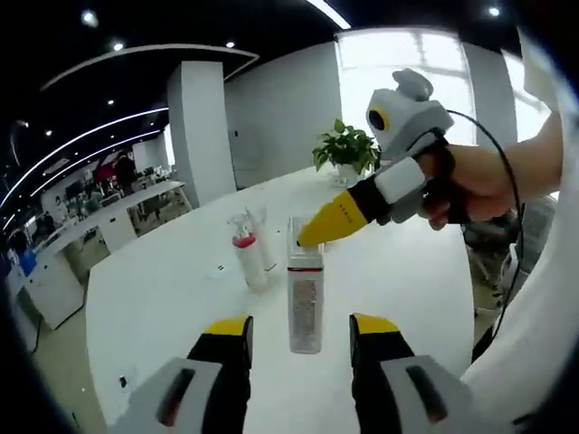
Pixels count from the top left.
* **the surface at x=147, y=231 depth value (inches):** 91.3
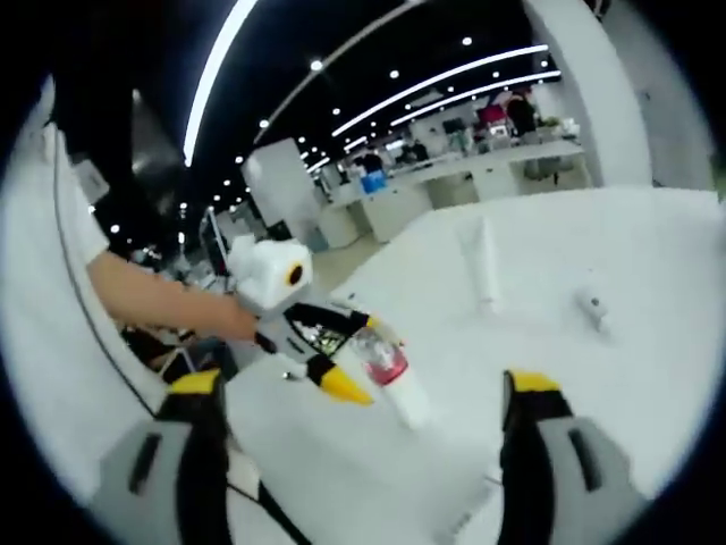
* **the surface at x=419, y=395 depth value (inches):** 9.8
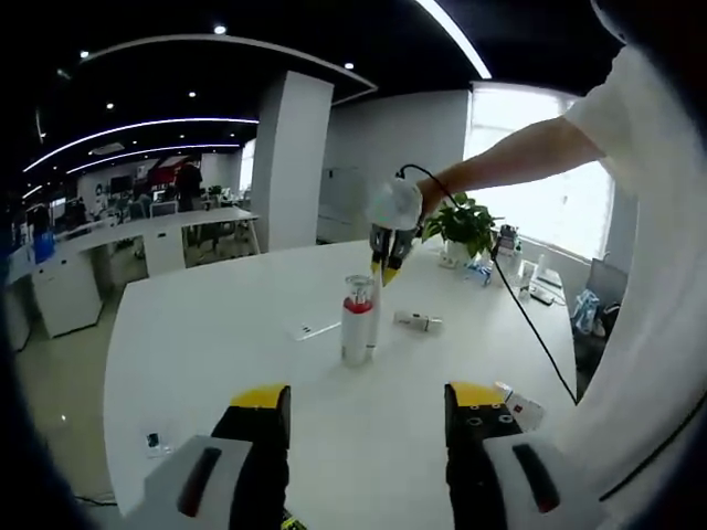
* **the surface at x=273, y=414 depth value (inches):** 3.1
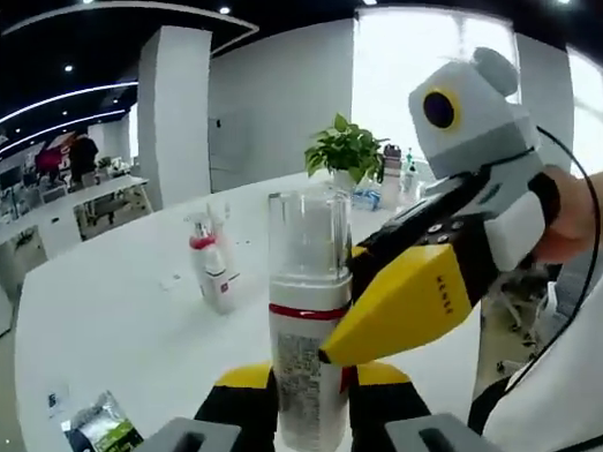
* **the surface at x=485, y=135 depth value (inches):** 3.7
